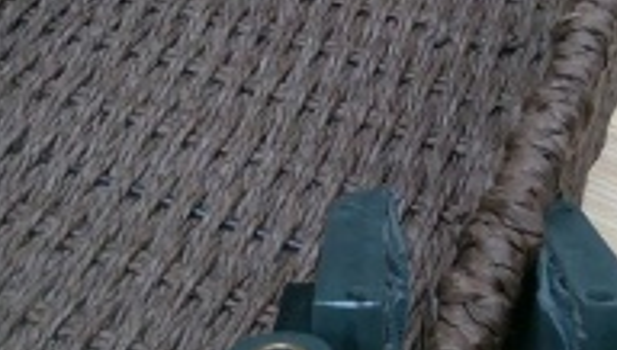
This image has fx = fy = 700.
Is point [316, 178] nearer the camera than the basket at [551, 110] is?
Nope
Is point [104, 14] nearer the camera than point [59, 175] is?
Nope
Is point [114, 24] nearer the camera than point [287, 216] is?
Nope
